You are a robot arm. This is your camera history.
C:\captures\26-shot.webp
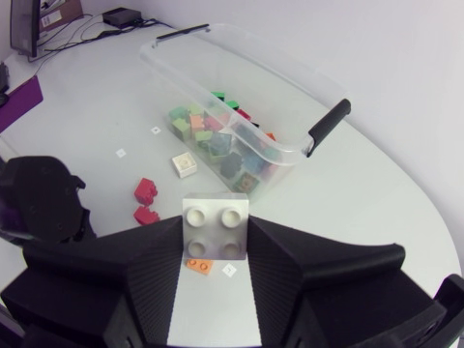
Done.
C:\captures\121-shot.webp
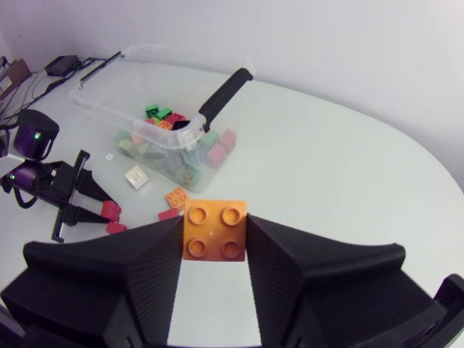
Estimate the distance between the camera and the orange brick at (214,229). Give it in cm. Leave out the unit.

10.1

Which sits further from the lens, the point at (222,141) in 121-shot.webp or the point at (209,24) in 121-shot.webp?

point at (209,24) in 121-shot.webp

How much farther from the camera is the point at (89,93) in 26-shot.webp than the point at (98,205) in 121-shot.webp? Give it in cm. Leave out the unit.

9.8

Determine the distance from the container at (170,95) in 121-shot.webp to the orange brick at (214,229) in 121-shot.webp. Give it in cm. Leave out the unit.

39.5

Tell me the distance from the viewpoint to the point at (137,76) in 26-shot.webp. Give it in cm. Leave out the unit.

51.2

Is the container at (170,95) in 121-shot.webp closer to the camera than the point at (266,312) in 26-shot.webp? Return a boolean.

false

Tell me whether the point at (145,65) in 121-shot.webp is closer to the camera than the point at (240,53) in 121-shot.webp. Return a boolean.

true

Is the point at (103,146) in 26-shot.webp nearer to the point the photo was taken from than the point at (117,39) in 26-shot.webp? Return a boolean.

true

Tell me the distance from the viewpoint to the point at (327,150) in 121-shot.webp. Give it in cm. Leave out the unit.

41.5

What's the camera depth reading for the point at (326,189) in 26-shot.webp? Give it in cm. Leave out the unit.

38.6

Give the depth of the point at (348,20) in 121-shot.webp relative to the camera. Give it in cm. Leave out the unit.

33.3

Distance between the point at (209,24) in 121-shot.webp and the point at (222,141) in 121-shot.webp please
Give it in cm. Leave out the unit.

36.1

